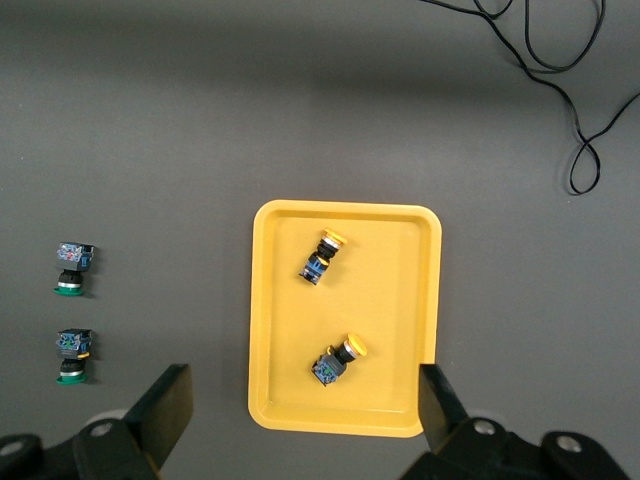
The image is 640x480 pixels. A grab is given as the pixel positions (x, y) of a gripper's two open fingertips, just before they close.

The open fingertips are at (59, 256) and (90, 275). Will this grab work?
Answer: Yes

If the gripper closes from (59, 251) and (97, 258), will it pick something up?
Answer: Yes

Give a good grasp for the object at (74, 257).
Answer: [[56, 266], [98, 270]]

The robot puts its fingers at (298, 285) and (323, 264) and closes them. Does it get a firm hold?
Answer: No

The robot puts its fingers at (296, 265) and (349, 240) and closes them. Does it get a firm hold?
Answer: Yes

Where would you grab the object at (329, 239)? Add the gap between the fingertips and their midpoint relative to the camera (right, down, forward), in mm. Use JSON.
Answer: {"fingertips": [[308, 246], [336, 265]], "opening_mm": 49, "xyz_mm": [0, 21, 562]}

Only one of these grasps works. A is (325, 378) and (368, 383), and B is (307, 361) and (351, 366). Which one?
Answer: B

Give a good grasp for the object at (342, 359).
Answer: [[325, 339], [350, 368]]

